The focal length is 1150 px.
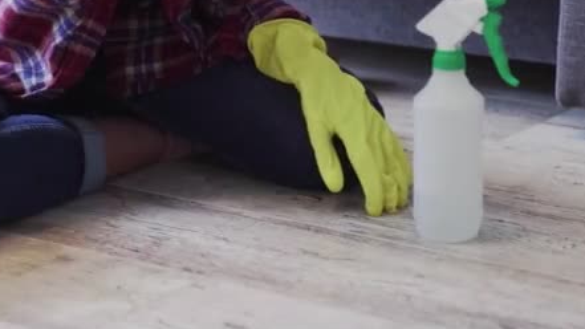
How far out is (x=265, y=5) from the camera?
138cm

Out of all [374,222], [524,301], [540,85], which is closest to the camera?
[524,301]

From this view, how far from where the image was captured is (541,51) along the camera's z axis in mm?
1671

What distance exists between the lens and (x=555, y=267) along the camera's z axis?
110 cm

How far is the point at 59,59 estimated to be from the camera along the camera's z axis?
1288 millimetres

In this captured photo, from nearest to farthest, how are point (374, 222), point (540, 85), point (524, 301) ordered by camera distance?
point (524, 301), point (374, 222), point (540, 85)

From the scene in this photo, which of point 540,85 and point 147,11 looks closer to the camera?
point 147,11

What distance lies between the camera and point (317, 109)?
1296 mm

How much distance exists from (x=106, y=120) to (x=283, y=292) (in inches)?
16.9

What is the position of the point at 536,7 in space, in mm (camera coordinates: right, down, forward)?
(353, -227, 1649)

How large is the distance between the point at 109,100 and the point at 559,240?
0.58 metres

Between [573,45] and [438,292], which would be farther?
[573,45]

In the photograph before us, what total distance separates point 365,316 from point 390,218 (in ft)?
0.81

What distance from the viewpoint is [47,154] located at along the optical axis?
4.13 feet

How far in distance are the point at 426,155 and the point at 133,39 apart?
41 centimetres

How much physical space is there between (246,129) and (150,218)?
0.55ft

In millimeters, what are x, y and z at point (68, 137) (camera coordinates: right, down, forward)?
(-250, -30, 1286)

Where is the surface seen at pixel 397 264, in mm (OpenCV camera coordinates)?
(102, 98, 1114)

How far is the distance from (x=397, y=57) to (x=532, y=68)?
0.24m

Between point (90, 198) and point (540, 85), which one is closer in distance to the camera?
point (90, 198)

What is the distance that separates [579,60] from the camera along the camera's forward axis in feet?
4.74

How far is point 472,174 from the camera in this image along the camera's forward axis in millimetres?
1150

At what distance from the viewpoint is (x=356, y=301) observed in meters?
1.04
